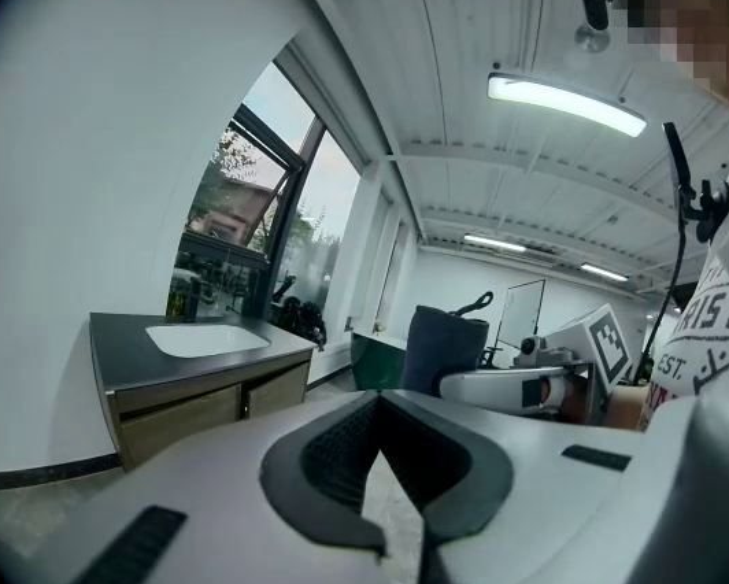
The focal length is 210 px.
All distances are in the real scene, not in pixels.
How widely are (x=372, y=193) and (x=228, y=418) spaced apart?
2.428m

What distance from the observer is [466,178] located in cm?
252.4

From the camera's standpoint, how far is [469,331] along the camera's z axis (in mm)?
138

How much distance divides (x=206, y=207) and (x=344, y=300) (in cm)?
159.4

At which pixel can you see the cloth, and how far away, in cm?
[446, 344], 13.9 cm

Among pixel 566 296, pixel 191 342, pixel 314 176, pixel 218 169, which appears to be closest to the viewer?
pixel 191 342

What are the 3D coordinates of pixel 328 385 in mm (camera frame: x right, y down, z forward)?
(-411, 1047, 2190)

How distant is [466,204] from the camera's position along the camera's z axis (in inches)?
126.81

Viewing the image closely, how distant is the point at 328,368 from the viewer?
2238 mm

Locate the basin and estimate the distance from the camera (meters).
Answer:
[204,339], 0.679 meters

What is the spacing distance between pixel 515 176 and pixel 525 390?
10.148ft

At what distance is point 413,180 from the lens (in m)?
2.860

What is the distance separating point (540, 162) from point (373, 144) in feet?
6.255

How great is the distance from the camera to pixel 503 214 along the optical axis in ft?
9.804

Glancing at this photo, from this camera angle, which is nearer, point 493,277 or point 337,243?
point 337,243

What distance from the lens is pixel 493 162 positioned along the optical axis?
1.809m

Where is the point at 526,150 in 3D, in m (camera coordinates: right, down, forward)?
(1.748, -1.558, 1.604)

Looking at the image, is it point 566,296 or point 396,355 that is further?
point 566,296

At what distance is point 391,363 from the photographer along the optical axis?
194.4 centimetres
